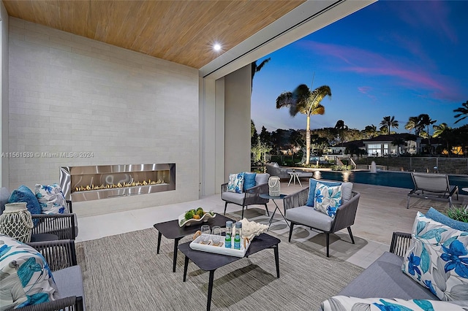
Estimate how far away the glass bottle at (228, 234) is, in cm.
192.6
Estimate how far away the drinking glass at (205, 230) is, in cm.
210.5
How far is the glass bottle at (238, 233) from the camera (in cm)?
187.1
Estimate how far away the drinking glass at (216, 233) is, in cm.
213.0
